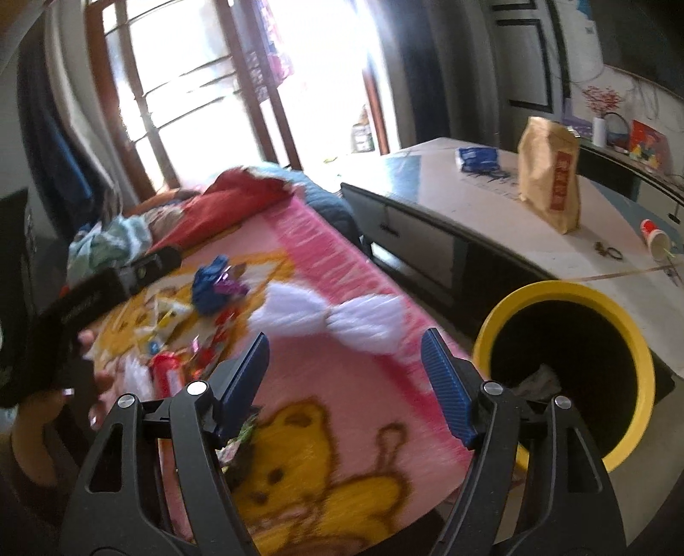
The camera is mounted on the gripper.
tan paper bag position in the image: (x=549, y=184)
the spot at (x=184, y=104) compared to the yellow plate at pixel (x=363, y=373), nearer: not in the image
blue packet pixel: (x=477, y=159)
closer to viewer the spot at (x=482, y=121) vs the low white table at pixel (x=492, y=214): the low white table at pixel (x=492, y=214)
the white wrapper at pixel (x=334, y=319) vs the spot at (x=452, y=109) nearer camera: the white wrapper at pixel (x=334, y=319)
